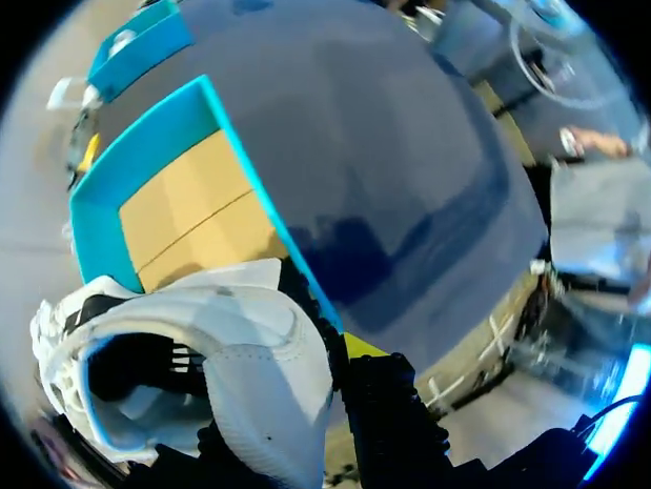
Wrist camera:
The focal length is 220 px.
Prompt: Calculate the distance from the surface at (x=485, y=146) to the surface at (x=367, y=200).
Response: 36.5 cm

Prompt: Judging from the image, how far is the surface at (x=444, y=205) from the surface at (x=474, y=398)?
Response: 176.9 cm

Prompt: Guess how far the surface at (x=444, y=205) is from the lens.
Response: 37.5 cm

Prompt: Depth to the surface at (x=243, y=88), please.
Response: 34.7 cm

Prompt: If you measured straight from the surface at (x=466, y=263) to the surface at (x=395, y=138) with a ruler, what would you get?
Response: 27.7 cm

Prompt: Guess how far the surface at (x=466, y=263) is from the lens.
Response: 37.4 cm

